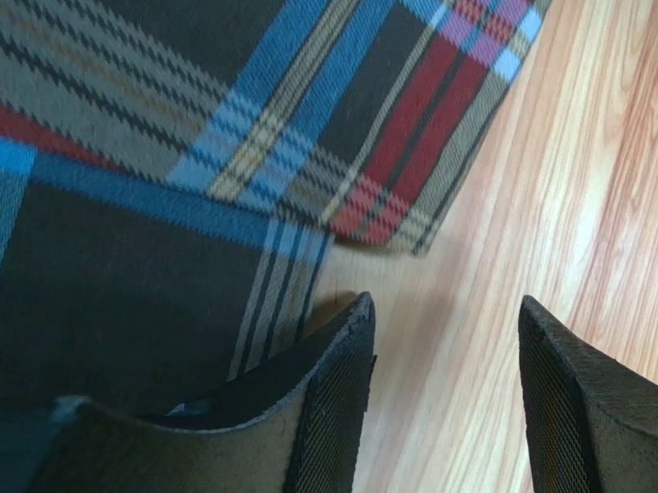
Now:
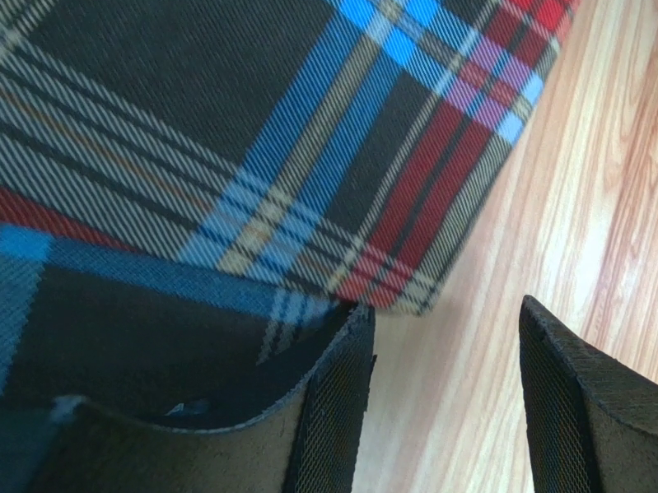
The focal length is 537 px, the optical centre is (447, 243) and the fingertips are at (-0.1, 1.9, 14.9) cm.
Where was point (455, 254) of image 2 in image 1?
[452, 192]
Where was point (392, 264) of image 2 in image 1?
[387, 198]
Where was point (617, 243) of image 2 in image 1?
[617, 195]
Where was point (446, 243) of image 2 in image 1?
[444, 180]
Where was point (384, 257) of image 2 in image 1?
[379, 190]
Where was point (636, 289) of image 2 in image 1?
[636, 242]
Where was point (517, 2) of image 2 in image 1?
out of view
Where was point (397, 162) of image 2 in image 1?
[392, 93]
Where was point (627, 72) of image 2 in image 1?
[628, 20]
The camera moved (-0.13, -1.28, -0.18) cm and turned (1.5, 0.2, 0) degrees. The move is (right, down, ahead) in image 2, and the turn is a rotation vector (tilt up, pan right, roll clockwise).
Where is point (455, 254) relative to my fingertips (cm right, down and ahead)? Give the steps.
In image 1: (452, 192)
Lens distortion: small
With the camera's turn undone = (452, 192) rotated by (-1.5, -0.2, 0) degrees = (450, 206)
Shift in y = 206 - 254 = -48 px
Pixels from centre = 206 - 243 = -37 px
Depth = (focal length · move down - pixels from centre · move ahead) / shift = (537 · (-1.28) - (-37) · (-0.18)) / (-48) = (-687.36 - 6.66) / (-48) = -694.02 / (-48) = 14.5 cm
Right of the camera = (x - centre x) · depth / focal length = (455 - 447) · 14.5 / 537 = 0.2 cm
Down from the camera = (y - centre y) · depth / focal length = (254 - 243) · 14.5 / 537 = 0.3 cm
From the fingertips = (right, down, depth) - fingertips = (0.2, 0.3, 14.5) - (-0.1, 1.9, 14.9) = (0.3, -1.6, -0.4) cm
Would closing now pinch that exact spot? maybe
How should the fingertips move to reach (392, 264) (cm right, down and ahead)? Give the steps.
In image 1: (387, 198)
Lens distortion: small
With the camera's turn undone = (387, 198) rotated by (-1.5, -0.2, 0) degrees = (385, 212)
Shift in y = 212 - 264 = -52 px
Pixels from centre = 212 - 243 = -31 px
Depth = (focal length · move down - pixels from centre · move ahead) / shift = (537 · (-1.28) - (-31) · (-0.18)) / (-52) = (-687.36 - 5.58) / (-52) = -692.94 / (-52) = 13.3 cm
Right of the camera = (x - centre x) · depth / focal length = (392 - 447) · 13.3 / 537 = -1.4 cm
Down from the camera = (y - centre y) · depth / focal length = (264 - 243) · 13.3 / 537 = 0.5 cm
From the fingertips = (right, down, depth) - fingertips = (-1.4, 0.5, 13.3) - (-0.1, 1.9, 14.9) = (-1.3, -1.4, -1.6) cm
Would closing now pinch that exact spot? no
